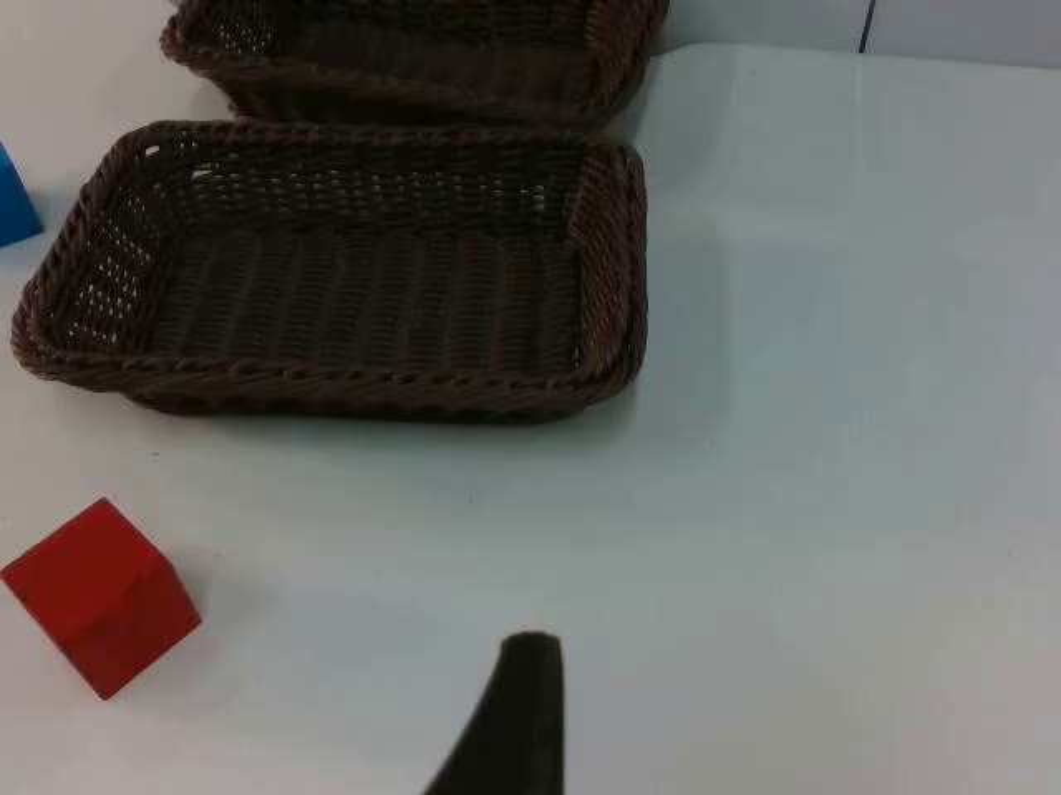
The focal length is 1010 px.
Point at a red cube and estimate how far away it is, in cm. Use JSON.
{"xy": [105, 595], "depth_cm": 39.5}
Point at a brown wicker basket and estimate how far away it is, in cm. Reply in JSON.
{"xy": [304, 269], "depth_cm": 56.4}
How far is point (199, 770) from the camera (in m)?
0.398
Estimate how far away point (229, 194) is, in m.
0.581
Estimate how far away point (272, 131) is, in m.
0.565
